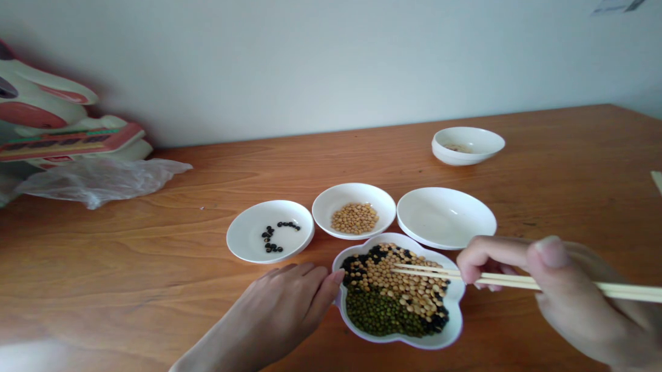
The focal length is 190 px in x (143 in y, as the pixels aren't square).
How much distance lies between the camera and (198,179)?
0.432m

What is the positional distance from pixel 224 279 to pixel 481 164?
52.9cm

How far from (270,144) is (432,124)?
1.500 feet

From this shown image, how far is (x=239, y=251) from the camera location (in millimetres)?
247

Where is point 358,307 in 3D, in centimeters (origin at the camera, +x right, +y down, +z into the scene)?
(3.1, 17.9, 19.3)

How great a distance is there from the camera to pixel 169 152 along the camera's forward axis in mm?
545

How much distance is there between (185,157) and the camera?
507 millimetres

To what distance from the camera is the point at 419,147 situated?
17.68 inches

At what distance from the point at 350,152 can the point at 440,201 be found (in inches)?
10.21

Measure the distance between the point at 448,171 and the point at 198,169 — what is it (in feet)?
1.826

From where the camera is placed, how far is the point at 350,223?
291mm

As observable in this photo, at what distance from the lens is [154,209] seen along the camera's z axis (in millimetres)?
374

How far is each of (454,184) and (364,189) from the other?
0.606 ft

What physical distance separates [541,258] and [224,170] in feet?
1.673

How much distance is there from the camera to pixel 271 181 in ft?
1.320

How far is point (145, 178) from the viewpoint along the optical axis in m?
0.402

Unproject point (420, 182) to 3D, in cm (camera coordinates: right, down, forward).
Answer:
(17.1, -0.9, 35.8)

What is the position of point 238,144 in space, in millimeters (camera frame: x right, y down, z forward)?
(-256, -151, 541)
